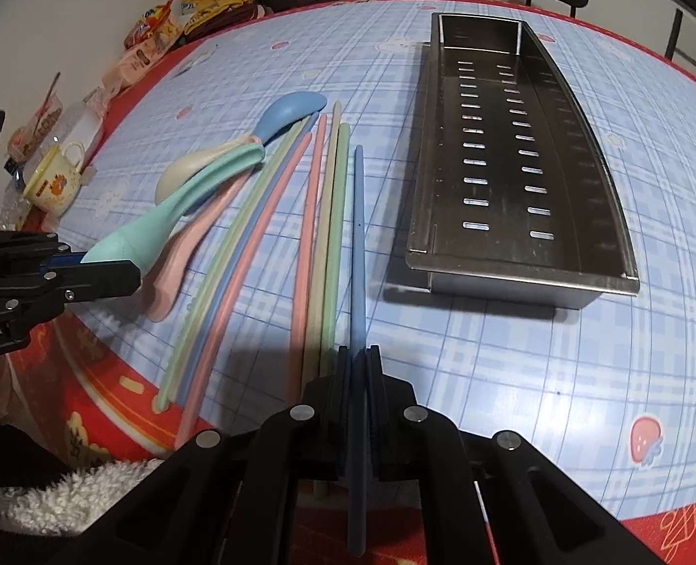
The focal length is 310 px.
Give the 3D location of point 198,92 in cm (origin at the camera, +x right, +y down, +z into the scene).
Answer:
(-20.5, -25.6, 31.7)

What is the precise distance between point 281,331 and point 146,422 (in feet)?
0.378

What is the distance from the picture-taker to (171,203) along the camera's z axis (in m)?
0.159

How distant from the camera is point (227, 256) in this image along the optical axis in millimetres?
175

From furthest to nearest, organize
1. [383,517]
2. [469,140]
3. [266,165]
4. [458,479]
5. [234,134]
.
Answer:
1. [234,134]
2. [266,165]
3. [469,140]
4. [383,517]
5. [458,479]

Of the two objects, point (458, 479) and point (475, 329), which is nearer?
point (458, 479)

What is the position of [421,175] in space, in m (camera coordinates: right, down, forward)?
(0.031, -0.045, 0.119)

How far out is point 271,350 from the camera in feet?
0.486

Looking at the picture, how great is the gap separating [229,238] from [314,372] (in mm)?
100

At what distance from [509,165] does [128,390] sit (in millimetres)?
291

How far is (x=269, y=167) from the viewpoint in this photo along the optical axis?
0.199 m

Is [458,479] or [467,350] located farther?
[467,350]

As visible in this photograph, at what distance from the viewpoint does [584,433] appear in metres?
0.095

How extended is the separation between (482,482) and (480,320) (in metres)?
0.080

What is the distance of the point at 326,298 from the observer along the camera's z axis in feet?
0.484

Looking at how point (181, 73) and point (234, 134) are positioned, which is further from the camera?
point (181, 73)

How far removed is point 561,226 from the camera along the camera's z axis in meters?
0.135

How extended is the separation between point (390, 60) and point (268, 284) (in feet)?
0.807

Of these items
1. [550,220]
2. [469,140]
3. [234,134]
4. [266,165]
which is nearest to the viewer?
[550,220]

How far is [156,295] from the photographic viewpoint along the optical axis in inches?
6.70

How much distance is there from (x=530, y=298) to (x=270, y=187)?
0.166m

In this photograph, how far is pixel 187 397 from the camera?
147 mm

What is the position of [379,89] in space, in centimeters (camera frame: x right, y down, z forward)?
(2.5, -16.2, 21.7)
